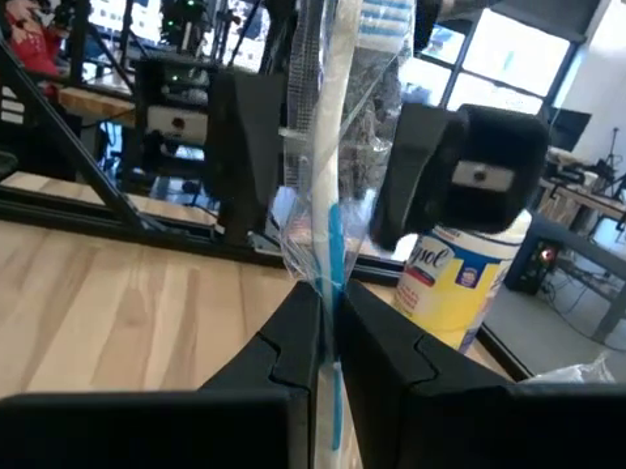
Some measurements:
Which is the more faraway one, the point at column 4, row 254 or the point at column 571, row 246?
The point at column 571, row 246.

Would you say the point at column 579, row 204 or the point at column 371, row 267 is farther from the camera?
The point at column 579, row 204.

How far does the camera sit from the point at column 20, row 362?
342 millimetres.

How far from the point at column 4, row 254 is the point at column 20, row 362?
187 millimetres.

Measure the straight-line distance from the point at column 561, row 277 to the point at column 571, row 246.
365 millimetres.

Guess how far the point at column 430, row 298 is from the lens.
481 millimetres.

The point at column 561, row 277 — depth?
3332 millimetres.

